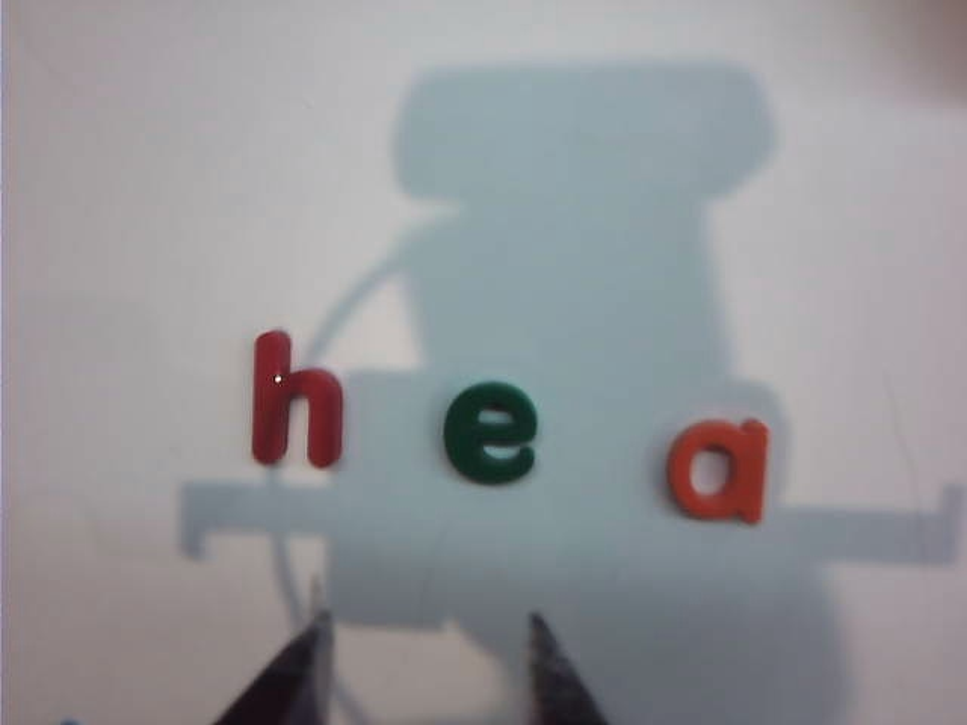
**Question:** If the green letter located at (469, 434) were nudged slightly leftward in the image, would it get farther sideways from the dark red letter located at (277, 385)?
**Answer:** no

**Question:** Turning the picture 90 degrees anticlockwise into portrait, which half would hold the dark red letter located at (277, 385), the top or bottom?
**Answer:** bottom

